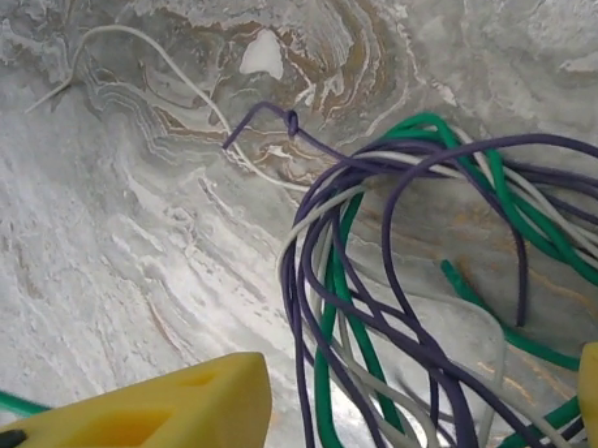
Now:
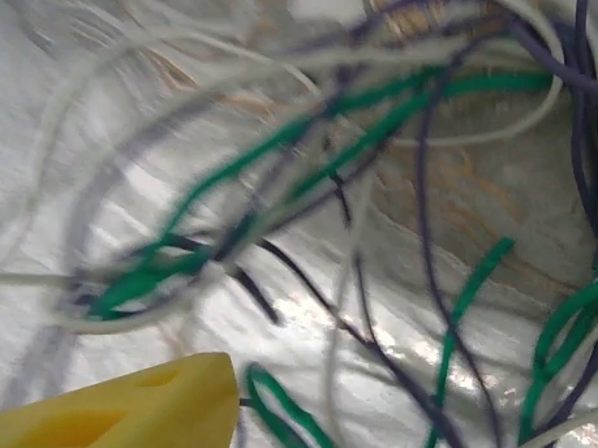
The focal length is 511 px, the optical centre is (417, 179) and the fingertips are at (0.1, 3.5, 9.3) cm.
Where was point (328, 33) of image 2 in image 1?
[262, 80]
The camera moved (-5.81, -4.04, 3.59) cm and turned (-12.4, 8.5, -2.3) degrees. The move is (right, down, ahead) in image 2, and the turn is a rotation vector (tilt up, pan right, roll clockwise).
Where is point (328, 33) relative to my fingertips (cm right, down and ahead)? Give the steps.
Match in image 1: (262, 80)
Lens distortion: small
Without the rotation = (262, 80) rotated by (12.4, -8.5, 2.3) degrees = (166, -61)
Shift in x = 166 − 328 = -162 px
Pixels from centre = 166 − 417 = -251 px
Depth = (focal length × move right − pixels from centre × move ahead) ÷ shift = (511 × (-5.81) − (-251) × 3.59) ÷ (-162) = (-2968.91 − (-901.09)) ÷ (-162) = -2067.82 ÷ (-162) = 12.8 cm
Right of the camera = (x − centre x) × depth ÷ focal length = (328 − 417) × 12.8 ÷ 511 = -2.2 cm
Down from the camera = (y − centre y) × depth ÷ focal length = (33 − 179) × 12.8 ÷ 511 = -3.7 cm
From the fingertips = (right, down, depth) − fingertips = (-2.2, -3.7, 12.8) − (0.1, 3.5, 9.3) = (-2.3, -7.2, 3.5) cm
If I closed now, would that point be between the fingertips? no
